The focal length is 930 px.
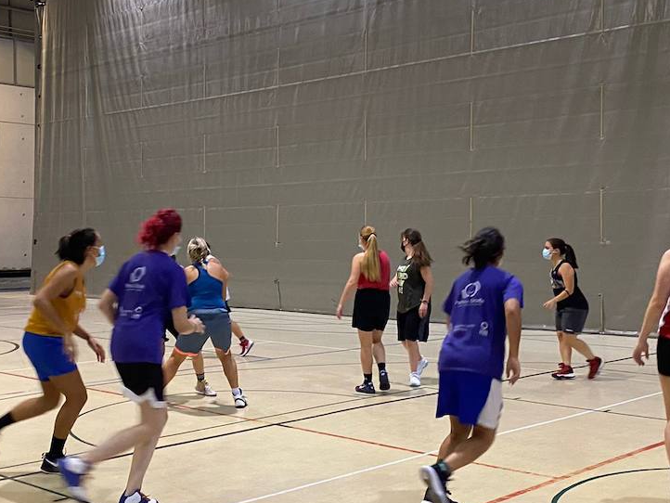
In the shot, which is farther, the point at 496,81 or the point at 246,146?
the point at 246,146

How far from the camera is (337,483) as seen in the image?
6.15 metres

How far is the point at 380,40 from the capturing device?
64.3ft

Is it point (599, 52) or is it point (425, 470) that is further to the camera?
point (599, 52)

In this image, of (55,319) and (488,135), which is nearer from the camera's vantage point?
(55,319)

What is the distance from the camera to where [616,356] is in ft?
44.3

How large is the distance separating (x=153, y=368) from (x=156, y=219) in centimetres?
88

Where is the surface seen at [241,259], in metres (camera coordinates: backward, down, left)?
(-22.43, 0.19, 2.28)

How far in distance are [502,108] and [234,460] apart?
485 inches

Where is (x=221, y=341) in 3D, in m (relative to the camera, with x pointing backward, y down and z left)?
(-9.00, 0.88, 1.12)

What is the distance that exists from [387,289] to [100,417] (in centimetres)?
349

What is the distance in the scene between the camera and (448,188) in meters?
18.5

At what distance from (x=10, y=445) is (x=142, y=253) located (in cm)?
262

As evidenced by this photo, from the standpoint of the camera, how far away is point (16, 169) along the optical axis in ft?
101

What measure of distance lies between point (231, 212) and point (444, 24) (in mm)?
6987

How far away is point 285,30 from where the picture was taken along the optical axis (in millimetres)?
21401

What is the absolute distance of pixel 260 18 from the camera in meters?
21.9

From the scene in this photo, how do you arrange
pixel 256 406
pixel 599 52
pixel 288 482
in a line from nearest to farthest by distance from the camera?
pixel 288 482 → pixel 256 406 → pixel 599 52

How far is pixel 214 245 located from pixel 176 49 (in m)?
5.26

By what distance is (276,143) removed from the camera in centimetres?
2159

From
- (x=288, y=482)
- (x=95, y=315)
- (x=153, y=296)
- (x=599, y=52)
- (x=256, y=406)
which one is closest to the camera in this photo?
(x=153, y=296)

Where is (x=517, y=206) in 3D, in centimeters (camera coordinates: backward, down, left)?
(-1748, -82, -331)

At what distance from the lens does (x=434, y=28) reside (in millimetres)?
18712
